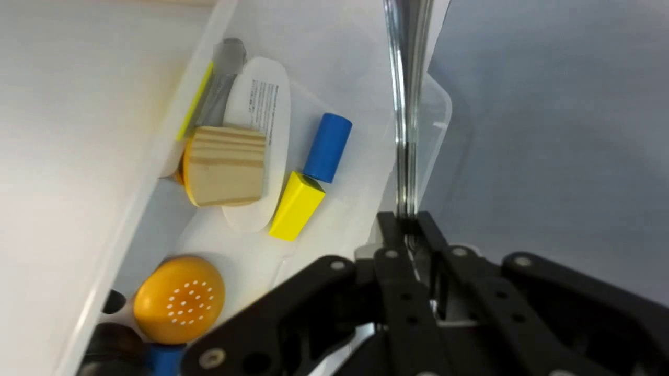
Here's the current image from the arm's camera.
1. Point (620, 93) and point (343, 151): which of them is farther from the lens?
Between point (620, 93) and point (343, 151), the object deeper in the scene is point (343, 151).
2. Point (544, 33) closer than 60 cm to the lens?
yes
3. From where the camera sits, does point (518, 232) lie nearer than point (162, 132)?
no
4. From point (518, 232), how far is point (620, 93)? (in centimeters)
Point (518, 232) and point (620, 93) are 14.3 cm apart.
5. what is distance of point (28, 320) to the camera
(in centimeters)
The depth of point (28, 320) is 26.6 cm.
